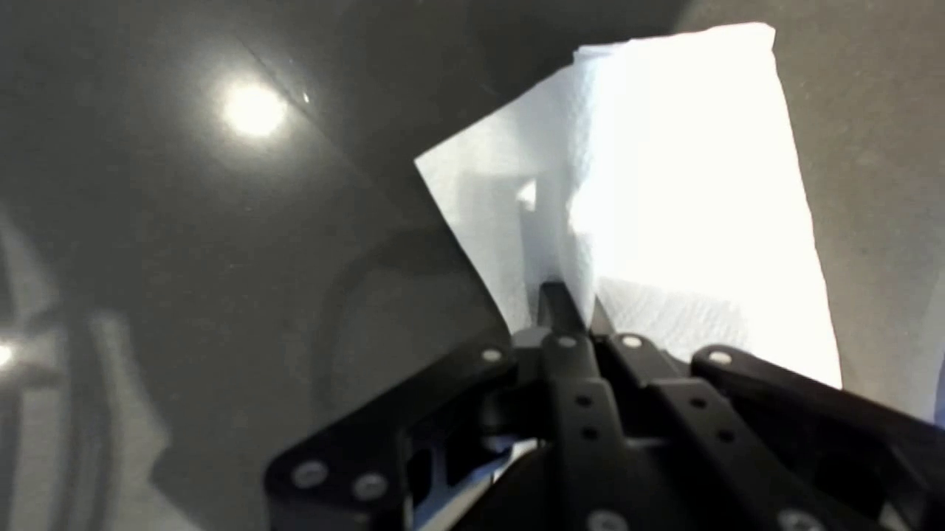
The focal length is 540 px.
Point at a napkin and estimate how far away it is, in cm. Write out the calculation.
Pixel: (618, 189)
Endpoints: (472, 264), (805, 197)
Span in pixels = √((805 − 472)² + (264 − 197)²) = 340 px
Real span ≈ 10.5 cm
Distance from the camera = focal length × real span / span in pixels = 540 × 10.5 / 340 = 16.7 cm
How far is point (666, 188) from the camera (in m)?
0.160
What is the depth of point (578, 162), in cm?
15.4
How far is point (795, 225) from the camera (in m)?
0.167
